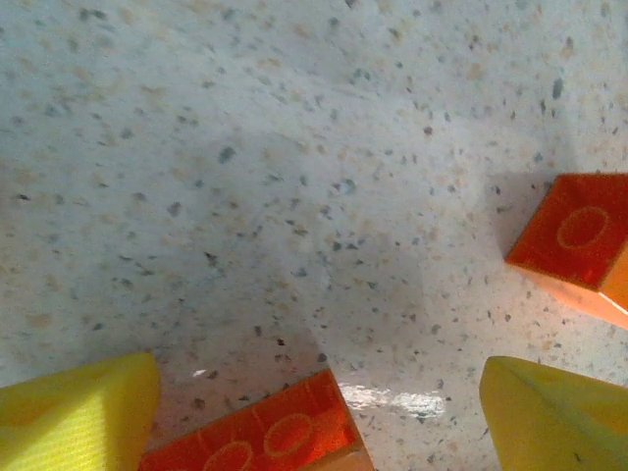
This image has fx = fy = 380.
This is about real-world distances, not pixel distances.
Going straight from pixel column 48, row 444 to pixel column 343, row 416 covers 6.3 centimetres.
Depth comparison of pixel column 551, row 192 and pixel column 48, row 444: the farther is pixel column 551, row 192.
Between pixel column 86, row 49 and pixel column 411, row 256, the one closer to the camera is pixel column 86, row 49.
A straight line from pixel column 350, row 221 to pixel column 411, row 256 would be 2.1 centimetres long.
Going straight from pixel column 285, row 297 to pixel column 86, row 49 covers 7.6 centimetres.
